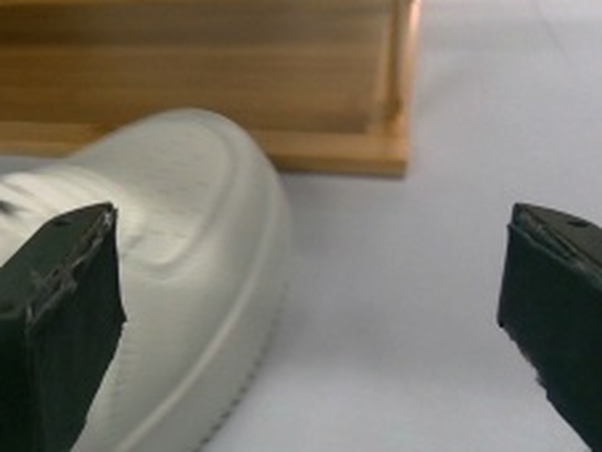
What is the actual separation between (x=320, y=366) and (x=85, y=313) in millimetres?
142

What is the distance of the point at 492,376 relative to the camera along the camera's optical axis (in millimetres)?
206

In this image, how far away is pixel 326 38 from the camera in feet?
1.247

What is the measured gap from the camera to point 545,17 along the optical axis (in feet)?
1.257

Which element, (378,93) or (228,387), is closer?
(228,387)

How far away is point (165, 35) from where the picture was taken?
403 millimetres

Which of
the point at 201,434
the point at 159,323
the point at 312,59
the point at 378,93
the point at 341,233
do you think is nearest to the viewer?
the point at 159,323

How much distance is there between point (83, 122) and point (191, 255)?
196mm

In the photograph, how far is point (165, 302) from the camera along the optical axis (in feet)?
0.539

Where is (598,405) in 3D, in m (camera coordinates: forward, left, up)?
(0.080, -0.039, -0.024)

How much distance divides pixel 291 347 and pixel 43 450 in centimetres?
15.4

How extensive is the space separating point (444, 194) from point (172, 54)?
21.5 cm

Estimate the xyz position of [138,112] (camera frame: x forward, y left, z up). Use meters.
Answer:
(0.334, 0.097, 0.068)

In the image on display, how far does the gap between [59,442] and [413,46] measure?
1.084ft

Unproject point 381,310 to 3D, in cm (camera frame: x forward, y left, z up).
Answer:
(22.8, -3.1, -3.3)

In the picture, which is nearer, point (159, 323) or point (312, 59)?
point (159, 323)

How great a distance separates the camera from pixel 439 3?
0.403m

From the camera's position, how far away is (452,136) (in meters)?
0.302

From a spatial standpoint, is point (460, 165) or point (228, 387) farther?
point (460, 165)

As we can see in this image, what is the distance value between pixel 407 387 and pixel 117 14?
0.369 metres

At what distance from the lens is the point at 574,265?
83mm

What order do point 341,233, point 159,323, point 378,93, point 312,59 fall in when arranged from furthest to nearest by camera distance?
point 312,59, point 378,93, point 341,233, point 159,323

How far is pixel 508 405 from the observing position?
0.650 feet
